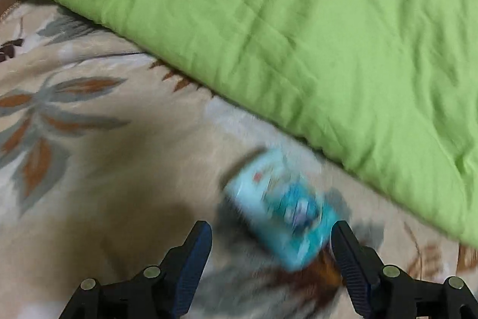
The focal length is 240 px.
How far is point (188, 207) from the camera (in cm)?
14.8
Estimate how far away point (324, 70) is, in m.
0.161
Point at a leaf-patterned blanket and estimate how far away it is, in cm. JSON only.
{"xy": [98, 153], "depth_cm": 13.2}
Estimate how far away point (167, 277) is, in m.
0.072
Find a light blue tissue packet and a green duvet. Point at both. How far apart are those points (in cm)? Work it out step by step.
Light blue tissue packet: at (289, 217), depth ≈ 15.5 cm
Green duvet: at (397, 40), depth ≈ 17.7 cm
Offset in the image plane ≈ 18.8 cm
Depth offset = 17.7 − 15.5 = 2.2 cm
Total distance = √(offset in the image plane² + depth offset²) = √(18.8² + 2.2²) = 18.9 cm
